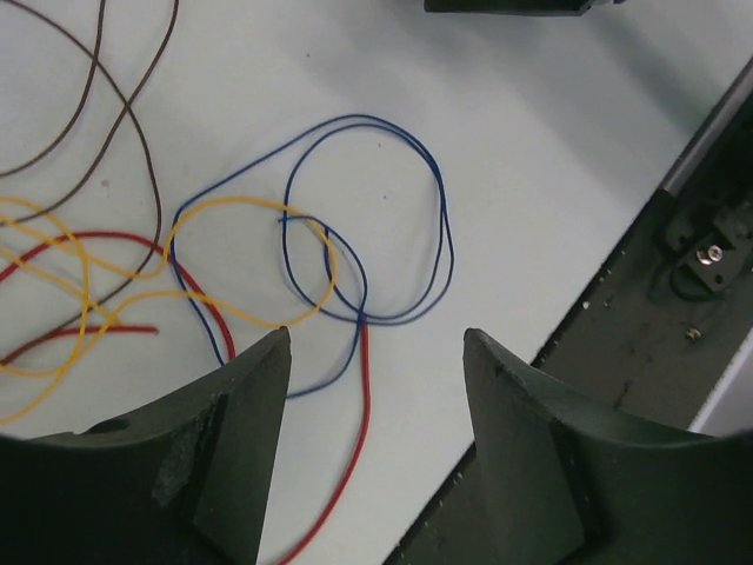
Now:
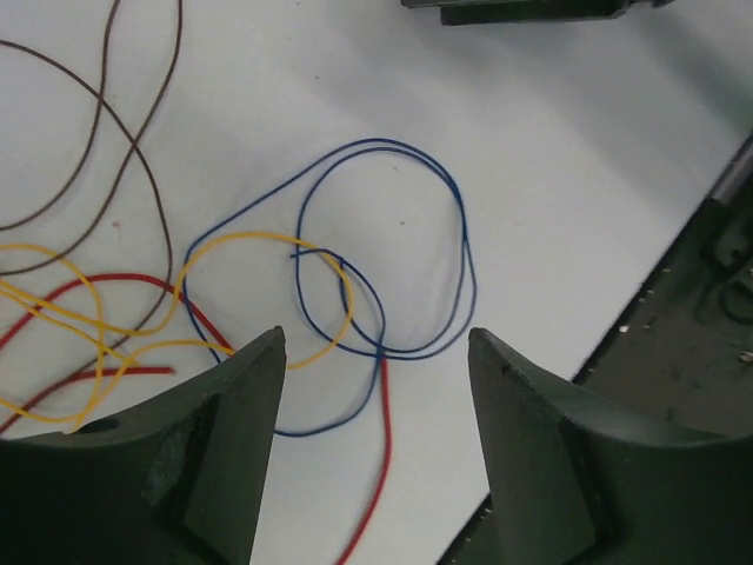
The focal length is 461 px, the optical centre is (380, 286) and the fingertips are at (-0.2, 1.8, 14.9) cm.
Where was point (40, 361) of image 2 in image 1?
[20, 316]
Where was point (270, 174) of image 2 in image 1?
[259, 143]
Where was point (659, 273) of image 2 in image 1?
[617, 255]
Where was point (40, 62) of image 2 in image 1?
[34, 19]
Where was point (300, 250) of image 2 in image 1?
[287, 216]
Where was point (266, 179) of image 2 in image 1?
[256, 147]
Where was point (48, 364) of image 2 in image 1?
[29, 319]
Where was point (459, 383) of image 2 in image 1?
[438, 350]
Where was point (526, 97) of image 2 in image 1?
[499, 86]
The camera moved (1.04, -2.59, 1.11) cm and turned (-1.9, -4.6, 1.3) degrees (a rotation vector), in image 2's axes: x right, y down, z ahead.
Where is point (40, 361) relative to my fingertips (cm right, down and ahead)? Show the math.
Same point in image 1: (20, 316)
Lens distortion: small
Without the rotation = (20, 316) rotated by (1.9, 4.6, -1.3) degrees = (77, 307)
Disparity in y = 307 - 361 = -54 px
Pixels from centre = 307 - 286 = 21 px
Depth = (focal length * move down - pixels from centre * move ahead) / disparity = (461 * (-2.59) - 21 * 1.11) / (-54) = (-1193.99 - 23.31) / (-54) = -1217.3 / (-54) = 22.5 cm
Right of the camera: about -16.8 cm
Down from the camera: about 3.7 cm
Offset = (right, down, depth) - fingertips = (-16.8, 3.7, 22.5) - (-0.2, 1.8, 14.9) = (-16.6, 1.9, 7.6) cm
Between the fingers? no
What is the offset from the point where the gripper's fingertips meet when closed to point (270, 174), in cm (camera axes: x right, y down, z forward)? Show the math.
Same point in image 1: (259, 143)
Lens distortion: small
Without the rotation = (259, 143) rotated by (1.9, 4.6, -1.3) degrees = (293, 131)
Disparity in y = 131 - 174 = -43 px
Pixels from centre = 131 - 286 = -155 px
Depth = (focal length * move down - pixels from centre * move ahead) / disparity = (461 * (-2.59) - (-155) * 1.11) / (-43) = (-1193.99 - (-172.05)) / (-43) = -1021.94 / (-43) = 23.8 cm
Right of the camera = (x - centre x) * depth / focal length = (270 - 380) * 23.8 / 461 = -5.7 cm
Down from the camera = (y - centre y) * depth / focal length = (174 - 286) * 23.8 / 461 = -5.8 cm
Offset = (right, down, depth) - fingertips = (-5.7, -5.8, 23.8) - (-0.2, 1.8, 14.9) = (-5.5, -7.6, 8.9) cm
Between the fingers? no
